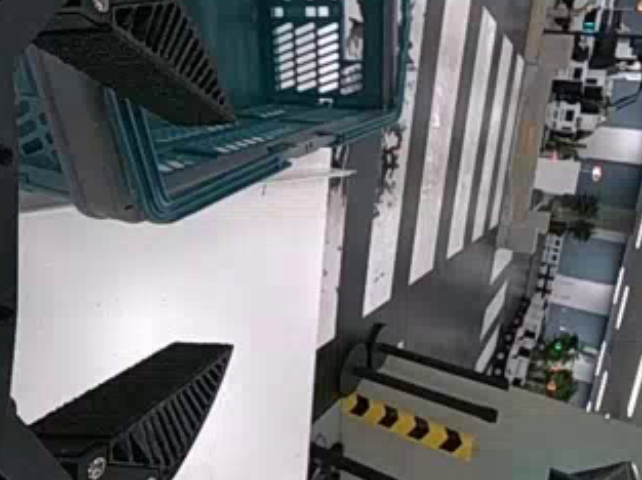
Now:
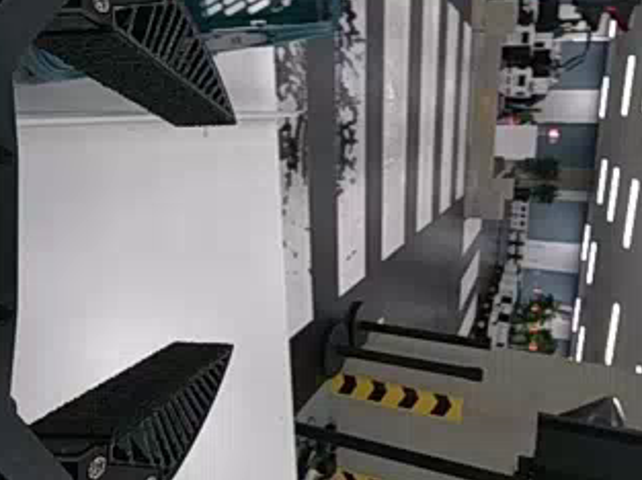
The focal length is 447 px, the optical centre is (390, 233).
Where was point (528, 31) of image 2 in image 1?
[581, 67]
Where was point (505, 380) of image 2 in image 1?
[520, 424]
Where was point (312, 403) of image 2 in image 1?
[323, 419]
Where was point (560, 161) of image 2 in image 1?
[601, 198]
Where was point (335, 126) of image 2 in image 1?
[379, 150]
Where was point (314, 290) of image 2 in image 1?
[339, 308]
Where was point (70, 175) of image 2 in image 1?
[143, 238]
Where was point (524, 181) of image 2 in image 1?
[560, 215]
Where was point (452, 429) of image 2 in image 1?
[459, 467]
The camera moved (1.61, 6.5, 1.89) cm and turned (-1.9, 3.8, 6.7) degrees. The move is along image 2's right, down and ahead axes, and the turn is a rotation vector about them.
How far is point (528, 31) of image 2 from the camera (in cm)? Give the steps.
Match in image 1: (581, 67)
Lens distortion: small
Corrected for the turn = (581, 67) rotated by (1.9, -3.8, -6.7) degrees = (528, 35)
Disparity in y = 35 − 31 = 4 px, too small to triangulate
Depth ≈ 808.3 cm
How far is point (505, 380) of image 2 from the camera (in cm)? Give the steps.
Match in image 1: (520, 424)
Lens distortion: small
Corrected for the turn = (520, 424) rotated by (1.9, -3.8, -6.7) degrees = (507, 389)
Disparity in y = 389 − 380 = 9 px, too small to triangulate
Depth ≈ 269.2 cm
